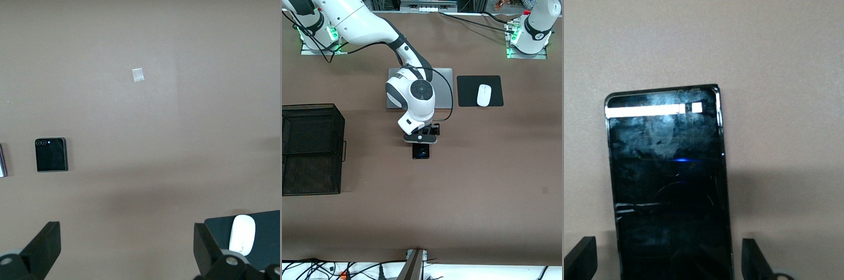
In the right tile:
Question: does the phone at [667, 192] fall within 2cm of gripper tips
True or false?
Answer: false

